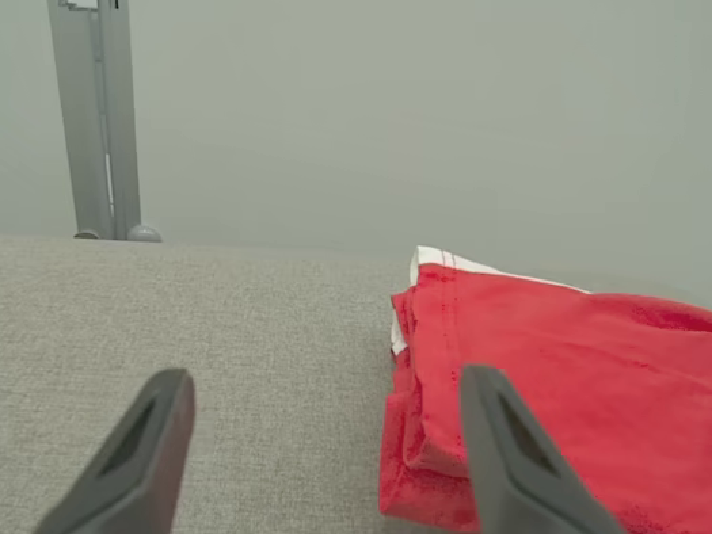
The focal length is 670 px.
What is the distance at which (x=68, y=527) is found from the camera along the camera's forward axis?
0.077m

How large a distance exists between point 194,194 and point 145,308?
41.1 cm

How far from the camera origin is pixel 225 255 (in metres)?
0.442

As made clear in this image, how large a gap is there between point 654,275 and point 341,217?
0.385 metres

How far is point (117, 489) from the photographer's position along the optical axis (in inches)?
3.28

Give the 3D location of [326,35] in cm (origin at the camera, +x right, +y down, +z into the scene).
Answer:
(-3.0, -22.4, 67.9)

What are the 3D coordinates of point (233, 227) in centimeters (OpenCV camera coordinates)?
(-13.8, -4.4, 76.4)

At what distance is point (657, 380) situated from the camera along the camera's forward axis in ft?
0.803

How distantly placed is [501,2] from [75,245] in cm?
46.9

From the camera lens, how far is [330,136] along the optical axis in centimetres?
72.4

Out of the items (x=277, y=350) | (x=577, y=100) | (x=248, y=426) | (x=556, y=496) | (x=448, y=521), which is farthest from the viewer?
(x=577, y=100)

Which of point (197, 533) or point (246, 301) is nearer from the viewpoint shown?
point (197, 533)

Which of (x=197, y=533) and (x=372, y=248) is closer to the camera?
(x=197, y=533)

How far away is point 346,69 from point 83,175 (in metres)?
0.301

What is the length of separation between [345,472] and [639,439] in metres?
0.106

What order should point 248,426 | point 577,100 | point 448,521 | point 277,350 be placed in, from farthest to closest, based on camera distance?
point 577,100, point 277,350, point 248,426, point 448,521

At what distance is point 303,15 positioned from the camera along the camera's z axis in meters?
0.669

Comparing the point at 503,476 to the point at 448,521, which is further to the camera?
the point at 448,521

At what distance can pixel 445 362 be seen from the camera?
0.751ft

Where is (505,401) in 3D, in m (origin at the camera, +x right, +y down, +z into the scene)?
(0.021, 0.019, 0.096)

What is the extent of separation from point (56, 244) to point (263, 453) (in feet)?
0.846

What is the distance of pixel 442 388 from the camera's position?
0.214m

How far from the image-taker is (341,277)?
42.7cm
